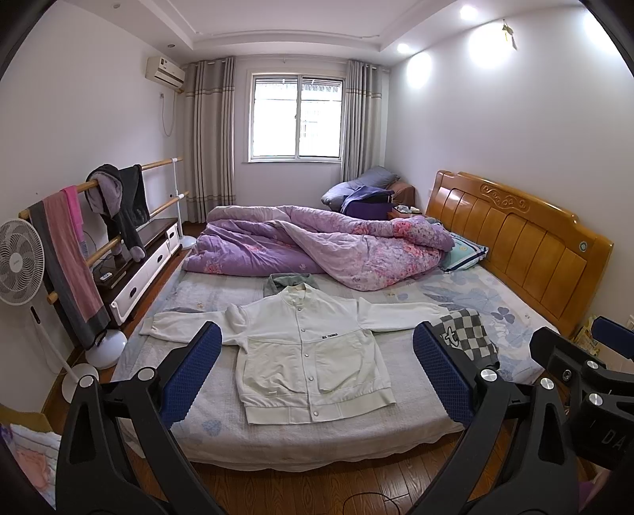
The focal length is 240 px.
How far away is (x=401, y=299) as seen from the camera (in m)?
1.167

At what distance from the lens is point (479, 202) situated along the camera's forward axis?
1555 millimetres

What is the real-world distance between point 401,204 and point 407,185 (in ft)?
0.846

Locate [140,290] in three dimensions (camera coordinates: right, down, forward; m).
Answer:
(-1.472, 0.290, 1.593)

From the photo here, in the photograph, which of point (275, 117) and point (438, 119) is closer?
point (438, 119)

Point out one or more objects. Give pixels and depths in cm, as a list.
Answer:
- grey-and-white checkered garment [468, 333]: 78.9 cm
- bed [317, 440]: 53.4 cm
- rumpled purple floral quilt [317, 246]: 133.7 cm

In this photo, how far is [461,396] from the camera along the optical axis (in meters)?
0.067

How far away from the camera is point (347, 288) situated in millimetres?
1234

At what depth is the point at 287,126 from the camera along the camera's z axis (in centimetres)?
311.2

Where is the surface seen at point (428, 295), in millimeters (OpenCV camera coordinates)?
(587, 217, 1203)

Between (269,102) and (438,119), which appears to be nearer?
(438,119)

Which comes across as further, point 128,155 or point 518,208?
point 128,155

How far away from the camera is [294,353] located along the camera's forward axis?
0.819m

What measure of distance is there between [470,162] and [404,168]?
1.245 meters

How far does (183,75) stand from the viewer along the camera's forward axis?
223.2 cm

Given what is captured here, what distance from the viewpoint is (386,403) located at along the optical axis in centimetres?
63.3

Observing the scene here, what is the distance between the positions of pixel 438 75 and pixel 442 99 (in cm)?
32.1

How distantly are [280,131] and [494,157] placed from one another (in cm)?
276.7
